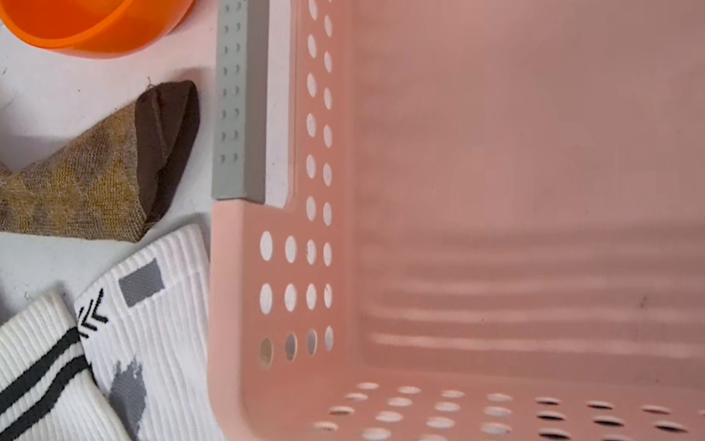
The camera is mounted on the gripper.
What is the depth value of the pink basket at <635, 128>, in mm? About 188 millimeters.
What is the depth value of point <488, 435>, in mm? About 140 millimeters.
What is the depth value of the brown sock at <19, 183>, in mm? About 242 millimeters.
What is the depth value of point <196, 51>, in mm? About 256 millimeters.
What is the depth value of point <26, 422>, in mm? About 238 millimeters.
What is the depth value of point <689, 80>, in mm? About 185 millimeters.
